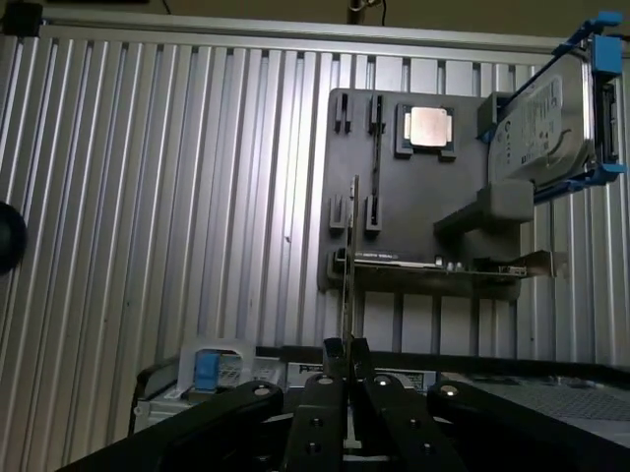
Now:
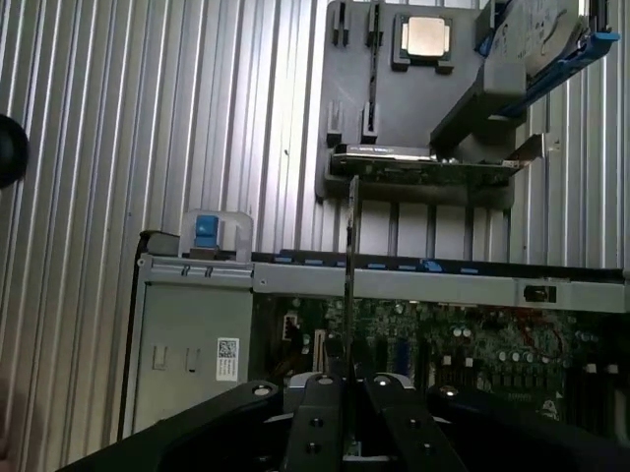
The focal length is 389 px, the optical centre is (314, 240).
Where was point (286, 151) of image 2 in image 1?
[288, 238]
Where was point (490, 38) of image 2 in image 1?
[493, 130]
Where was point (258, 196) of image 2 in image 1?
[259, 281]
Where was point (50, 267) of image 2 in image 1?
[44, 361]
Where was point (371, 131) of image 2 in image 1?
[374, 224]
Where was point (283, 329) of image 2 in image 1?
hidden
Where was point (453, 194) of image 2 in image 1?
[458, 285]
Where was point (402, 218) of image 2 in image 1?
[406, 309]
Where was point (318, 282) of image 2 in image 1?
hidden
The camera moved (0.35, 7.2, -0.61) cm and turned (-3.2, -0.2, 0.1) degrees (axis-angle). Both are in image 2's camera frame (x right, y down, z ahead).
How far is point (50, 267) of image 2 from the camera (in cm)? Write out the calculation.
In image 1: (44, 361)
Lens distortion: small
Without the rotation = (44, 361) rotated by (3.2, 0.2, -0.1) degrees = (50, 338)
Parallax in y = 338 - 267 = 71 px
Pixels from centre = 338 - 240 = 98 px
Depth = (focal length * move down - pixels from centre * move ahead) / parallax = (389 * 7.2 - 98 * (-0.61)) / 71 = (2800.8 - (-59.78)) / 71 = 2860.58 / 71 = 40.3 cm
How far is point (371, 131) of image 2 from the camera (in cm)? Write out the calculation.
In image 1: (374, 224)
Lens distortion: small
Without the rotation = (374, 224) rotated by (3.2, 0.2, -0.1) degrees = (376, 202)
Parallax in y = 202 - 131 = 71 px
Pixels from centre = 202 - 240 = -38 px
Depth = (focal length * move down - pixels from centre * move ahead) / parallax = (389 * 7.2 - (-38) * (-0.61)) / 71 = (2800.8 - 23.18) / 71 = 2777.62 / 71 = 39.1 cm
